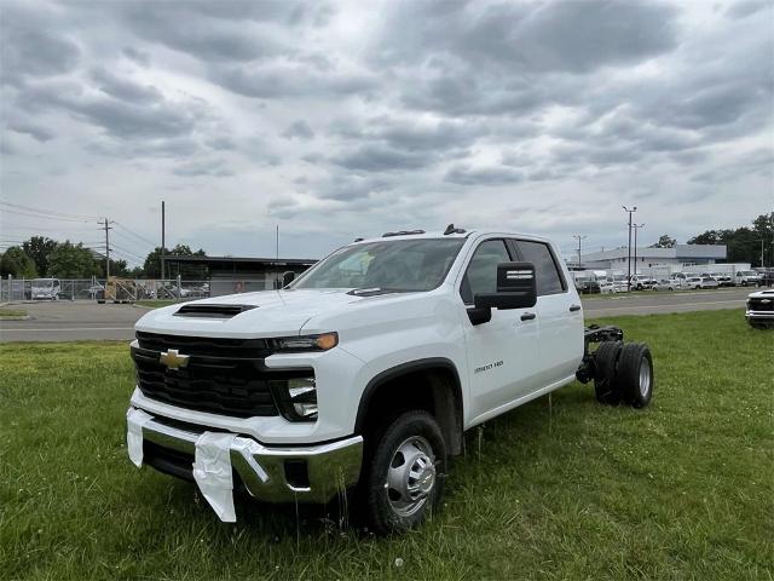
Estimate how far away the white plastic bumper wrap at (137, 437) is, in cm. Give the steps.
Opposite edges: (140, 410), (132, 463)
Physical span ≈ 31.9 cm
Span in pixels = √((140 - 132)² + (463 - 410)²) = 54 px
Focal length ≈ 590 px
Depth = focal length × physical span / span in pixels = 590 × 31.9 / 54 = 348.5 cm
